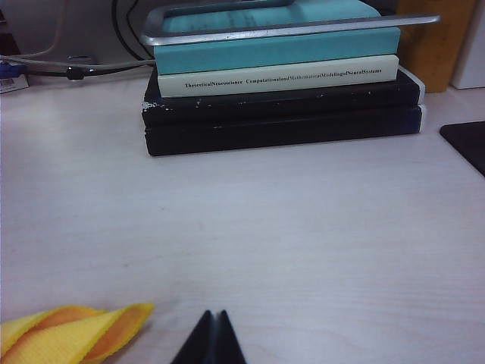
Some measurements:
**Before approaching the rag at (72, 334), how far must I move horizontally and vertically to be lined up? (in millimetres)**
left: 89; down: 91

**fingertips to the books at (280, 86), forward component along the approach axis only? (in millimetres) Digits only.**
300

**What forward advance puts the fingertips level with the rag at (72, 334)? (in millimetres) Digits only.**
55

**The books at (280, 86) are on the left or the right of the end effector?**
right

